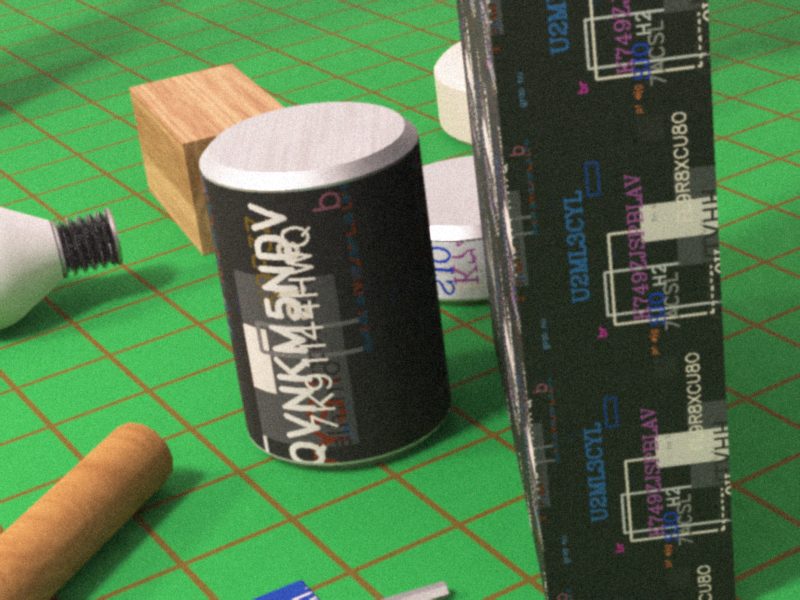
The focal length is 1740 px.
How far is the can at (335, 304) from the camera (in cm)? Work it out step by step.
Actual size ≈ 12.7 cm
Edges: (300, 105), (365, 465)
Size in the image = sqrt((365 - 300)^2 + (465 - 105)^2) = 366 px
Distance = focal length * actual size / size in the image = 1740 * 12.7 / 366 = 60.4 cm
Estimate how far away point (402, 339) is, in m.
0.58
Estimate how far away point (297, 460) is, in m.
0.60
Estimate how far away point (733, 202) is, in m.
0.76
